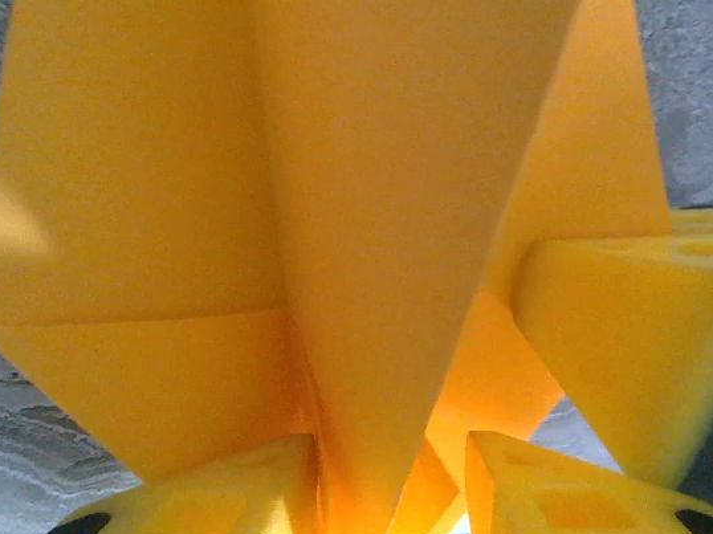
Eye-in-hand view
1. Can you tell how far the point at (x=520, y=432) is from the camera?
I'd say 0.100 m.
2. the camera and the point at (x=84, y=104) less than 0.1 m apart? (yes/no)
Yes
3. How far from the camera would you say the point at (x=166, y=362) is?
Around 0.081 m.
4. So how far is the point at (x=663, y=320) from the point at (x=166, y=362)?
Looks like 0.071 m.
